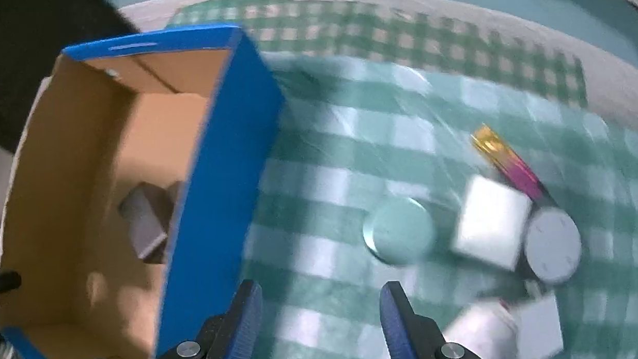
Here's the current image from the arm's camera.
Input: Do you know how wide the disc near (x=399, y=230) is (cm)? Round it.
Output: 4 cm
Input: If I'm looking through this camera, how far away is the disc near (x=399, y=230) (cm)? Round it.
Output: 19 cm
